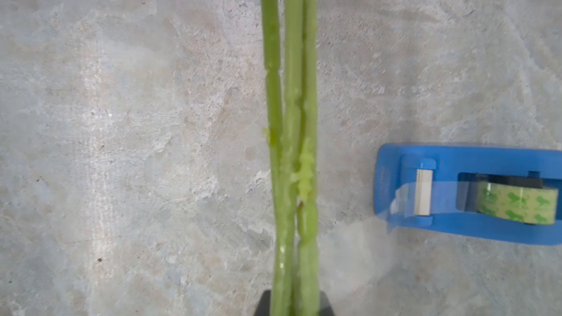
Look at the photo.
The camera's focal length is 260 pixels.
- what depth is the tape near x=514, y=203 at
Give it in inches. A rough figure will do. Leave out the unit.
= 6
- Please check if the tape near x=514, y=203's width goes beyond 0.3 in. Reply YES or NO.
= YES
